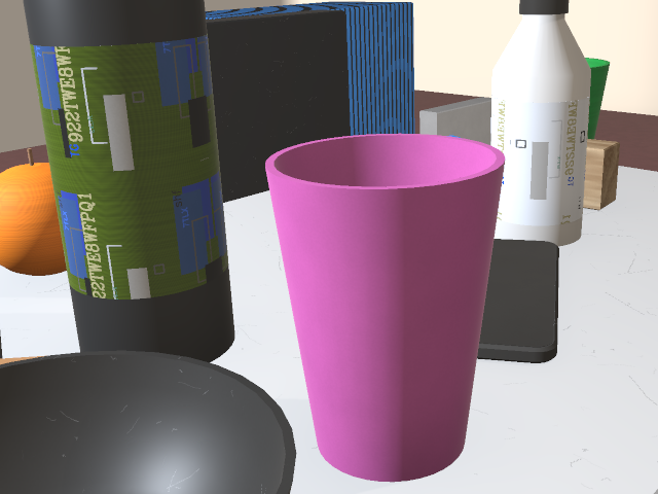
sensor-to-bottle at x=541, y=127 distance - 49 cm.
nearest pick (the spot at x=450, y=149, the cup at x=388, y=290) - The cup at x=388, y=290.
the spot at x=367, y=220 depth estimate - 25 cm.
